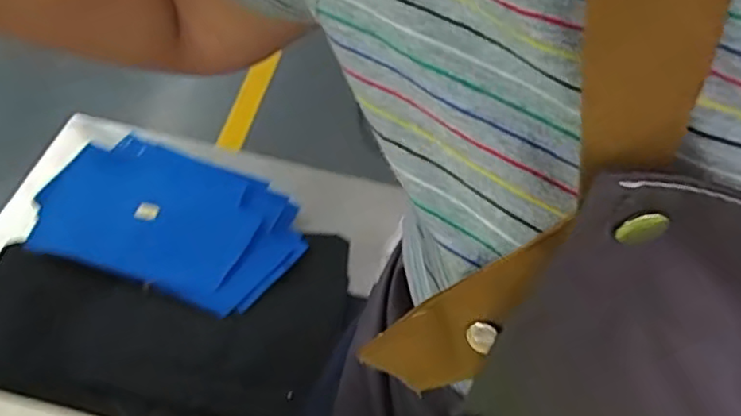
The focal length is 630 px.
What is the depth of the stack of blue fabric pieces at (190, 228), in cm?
78.0
